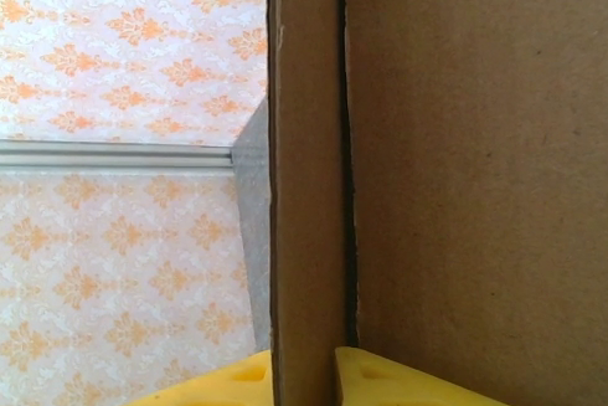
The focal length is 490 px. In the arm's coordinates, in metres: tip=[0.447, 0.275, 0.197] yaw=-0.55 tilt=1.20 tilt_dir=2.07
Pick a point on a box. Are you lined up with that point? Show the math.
Box: at (508, 42)
Where the gripper would land if lowered straight down: (405, 355)
Error right in the picture ≈ 0.023 m
Error up in the picture ≈ 0.061 m
Picture right, in the arm's axes = (cos(yaw), sin(yaw)) = (cos(-0.55), sin(-0.55)) = (0.853, -0.523)
Picture up, in the arm's axes = (-sin(yaw), cos(yaw)) = (0.523, 0.853)
Move = error right × picture right + error up × picture up = 0.023 × (0.853, -0.523) + 0.061 × (0.523, 0.853) = (0.052, 0.040) m
New position = tip + move = (0.447, 0.275) + (0.052, 0.040) = (0.499, 0.315) m
Distance to move = √(0.052² + 0.040²) = 0.066 m
Lined up (within 0.02 m)? 0.066 ≥ 0.02, so no
